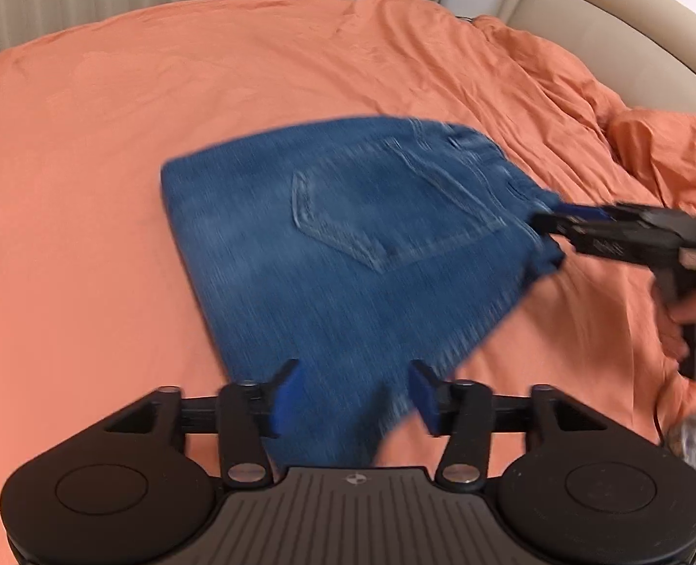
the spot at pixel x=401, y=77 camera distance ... 54 centimeters
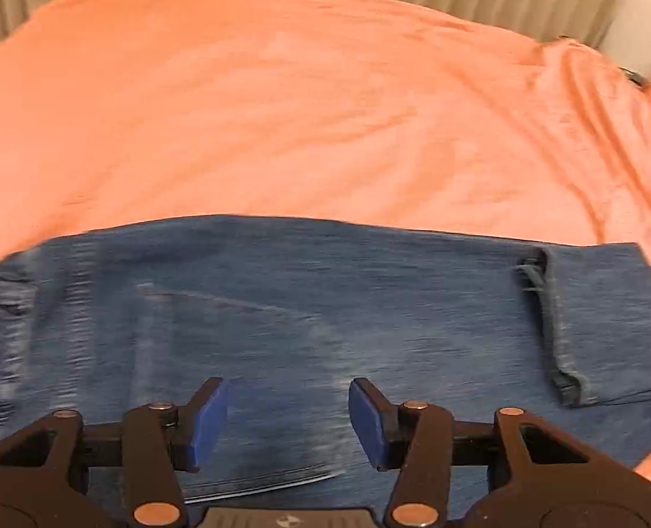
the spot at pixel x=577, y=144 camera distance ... 62 centimeters
